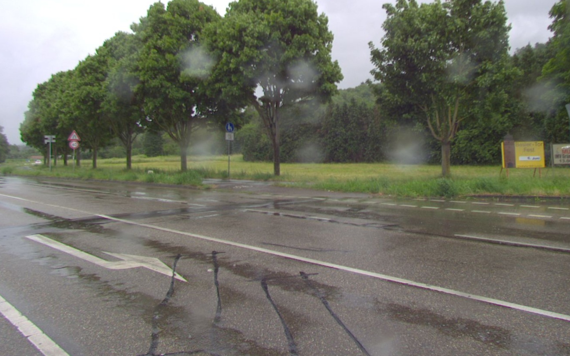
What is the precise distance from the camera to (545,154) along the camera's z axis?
21212 mm

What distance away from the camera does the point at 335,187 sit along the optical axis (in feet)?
57.8

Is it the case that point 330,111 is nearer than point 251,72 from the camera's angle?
No

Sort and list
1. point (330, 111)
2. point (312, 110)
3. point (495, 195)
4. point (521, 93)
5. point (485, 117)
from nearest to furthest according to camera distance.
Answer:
point (495, 195), point (485, 117), point (312, 110), point (521, 93), point (330, 111)

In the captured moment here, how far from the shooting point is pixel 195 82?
23.3 m

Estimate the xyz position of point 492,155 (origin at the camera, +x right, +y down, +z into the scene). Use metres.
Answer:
(20.77, -2.18, 42.29)

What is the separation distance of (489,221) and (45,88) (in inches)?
2463

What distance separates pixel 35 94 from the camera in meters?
60.3

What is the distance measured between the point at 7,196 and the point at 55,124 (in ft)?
117

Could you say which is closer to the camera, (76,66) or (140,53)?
(140,53)

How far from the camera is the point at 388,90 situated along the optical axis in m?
20.2

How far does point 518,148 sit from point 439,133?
4.96 metres

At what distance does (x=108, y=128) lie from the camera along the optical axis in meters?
43.8

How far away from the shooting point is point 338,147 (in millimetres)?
59015

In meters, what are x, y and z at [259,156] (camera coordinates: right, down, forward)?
(-4.11, -3.51, 71.72)

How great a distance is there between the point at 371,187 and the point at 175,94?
1563 centimetres

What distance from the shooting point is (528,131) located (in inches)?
1575

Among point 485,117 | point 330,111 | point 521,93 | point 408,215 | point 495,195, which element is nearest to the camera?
point 495,195

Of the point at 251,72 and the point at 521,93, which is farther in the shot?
the point at 521,93

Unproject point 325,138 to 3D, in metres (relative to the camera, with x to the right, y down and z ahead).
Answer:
(5.78, -5.56, 61.76)

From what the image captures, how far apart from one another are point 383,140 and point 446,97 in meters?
36.3

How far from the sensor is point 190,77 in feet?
75.2

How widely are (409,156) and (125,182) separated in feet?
109
